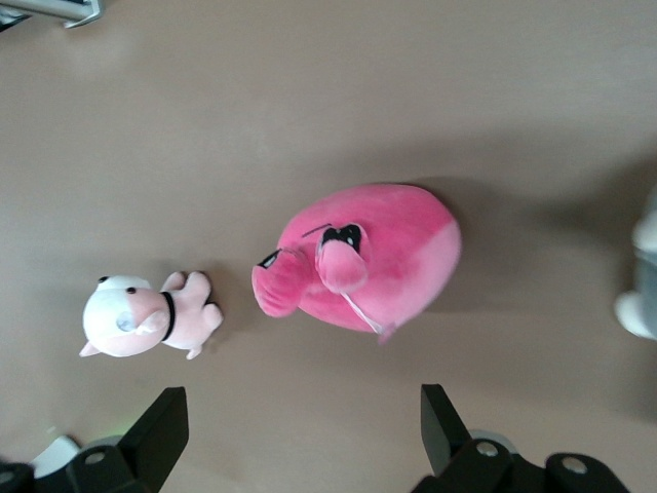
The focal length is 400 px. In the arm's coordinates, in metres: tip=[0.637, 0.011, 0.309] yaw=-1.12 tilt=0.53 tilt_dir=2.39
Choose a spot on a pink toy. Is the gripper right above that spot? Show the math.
Pink toy: pixel (368, 256)
Going straight down, the gripper lands at: (435, 250)
Gap right in the image ≈ -0.037 m
Gap up in the image ≈ 0.008 m
Image right, in the arm's axes = (cos(yaw), sin(yaw)) = (cos(-1.12), sin(-1.12)) = (0.436, -0.900)
Image up, in the arm's axes = (-sin(yaw), cos(yaw)) = (0.900, 0.436)
Move = gap right * image right + gap up * image up = -0.037 * (0.436, -0.900) + 0.008 * (0.900, 0.436) = (-0.009, 0.037) m
New position = tip + move = (0.637, 0.011) + (-0.009, 0.037) = (0.628, 0.048) m
Length of the move = sqrt((-0.009)^2 + 0.037^2) = 0.038 m
Lined up (within 0.02 m)? 0.038 >= 0.02, so no
